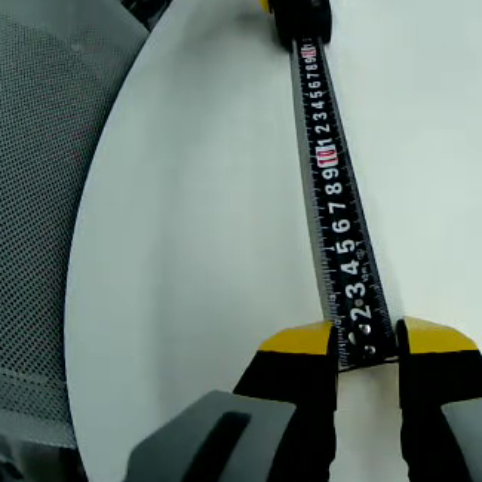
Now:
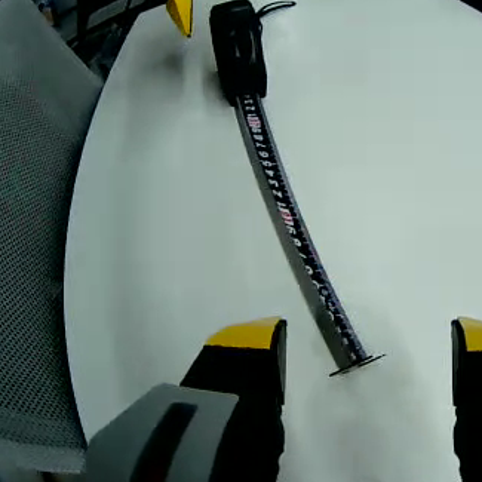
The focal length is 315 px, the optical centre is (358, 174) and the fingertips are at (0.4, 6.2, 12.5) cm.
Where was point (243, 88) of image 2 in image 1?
[303, 31]
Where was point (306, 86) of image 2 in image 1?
[374, 47]
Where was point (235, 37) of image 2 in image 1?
out of view
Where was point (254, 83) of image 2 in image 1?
[317, 28]
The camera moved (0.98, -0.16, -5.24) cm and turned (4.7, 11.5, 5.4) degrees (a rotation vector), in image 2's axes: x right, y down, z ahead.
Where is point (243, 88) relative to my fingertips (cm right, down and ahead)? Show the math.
Same point in image 1: (303, 31)
Lens distortion: too large to triangulate
Estimated depth ≈ 26.3 cm
Right of the camera ≈ -10.3 cm
Down from the camera ≈ -7.8 cm
From the fingertips = (right, down, depth) - fingertips = (-10.3, -7.8, 26.3) - (0.4, 6.2, 12.5) = (-10.7, -14.0, 13.8) cm
Would closing now pinch that exact spot? no
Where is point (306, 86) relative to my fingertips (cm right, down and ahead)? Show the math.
Same point in image 1: (374, 47)
Lens distortion: too large to triangulate
Estimated depth ≈ 29.7 cm
Right of the camera ≈ -5.1 cm
Down from the camera ≈ -8.6 cm
From the fingertips = (right, down, depth) - fingertips = (-5.1, -8.6, 29.7) - (0.4, 6.2, 12.5) = (-5.5, -14.8, 17.2) cm
Would closing now pinch that exact spot? no
